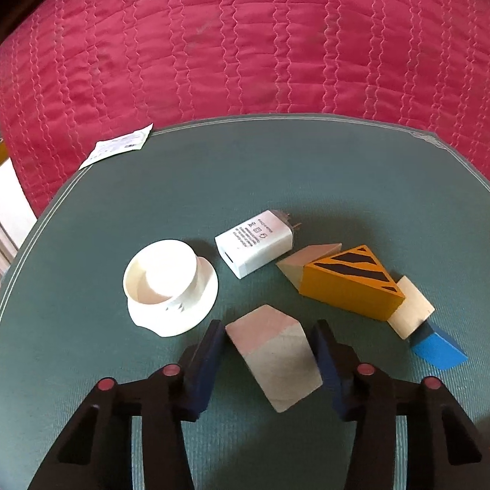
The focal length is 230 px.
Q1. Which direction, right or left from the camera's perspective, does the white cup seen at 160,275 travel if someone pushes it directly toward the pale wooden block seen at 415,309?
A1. right

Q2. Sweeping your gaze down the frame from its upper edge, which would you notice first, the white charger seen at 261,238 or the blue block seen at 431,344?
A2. the white charger

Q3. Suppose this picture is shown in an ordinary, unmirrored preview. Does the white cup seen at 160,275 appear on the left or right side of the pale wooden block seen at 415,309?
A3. left

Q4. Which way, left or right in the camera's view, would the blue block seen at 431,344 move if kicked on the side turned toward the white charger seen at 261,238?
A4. right

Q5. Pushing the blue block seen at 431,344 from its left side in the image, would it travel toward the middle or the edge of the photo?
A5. the edge

